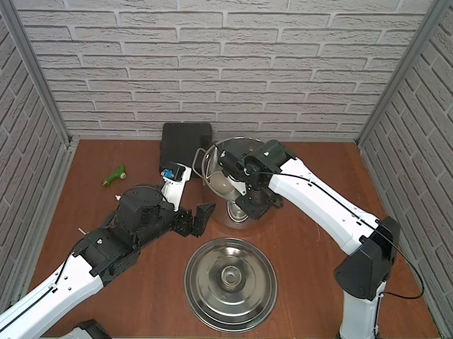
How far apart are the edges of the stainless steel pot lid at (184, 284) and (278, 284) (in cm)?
26.5
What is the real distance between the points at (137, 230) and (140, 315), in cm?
41.2
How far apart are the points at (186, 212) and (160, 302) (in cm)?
37.6
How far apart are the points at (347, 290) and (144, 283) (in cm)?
54.6
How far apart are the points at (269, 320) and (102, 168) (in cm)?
74.5
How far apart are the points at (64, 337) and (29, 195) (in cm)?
56.7
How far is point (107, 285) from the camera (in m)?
0.515
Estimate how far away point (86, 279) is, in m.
0.470
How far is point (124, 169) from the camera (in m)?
1.124
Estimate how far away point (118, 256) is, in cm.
49.8
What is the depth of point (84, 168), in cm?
114.3
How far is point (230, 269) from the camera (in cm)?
86.2
